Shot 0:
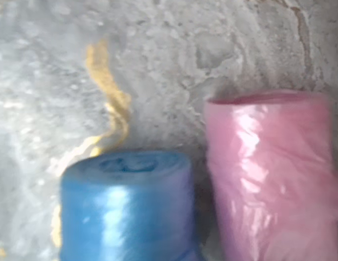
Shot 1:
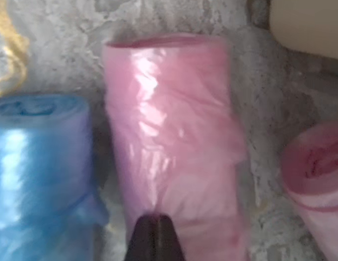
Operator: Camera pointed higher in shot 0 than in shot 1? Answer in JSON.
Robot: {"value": "yes"}
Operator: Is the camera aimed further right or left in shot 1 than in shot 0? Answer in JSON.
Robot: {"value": "right"}
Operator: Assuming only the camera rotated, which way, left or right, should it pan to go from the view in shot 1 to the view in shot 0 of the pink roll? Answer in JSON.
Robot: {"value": "left"}
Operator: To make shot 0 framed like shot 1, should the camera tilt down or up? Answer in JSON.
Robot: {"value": "down"}
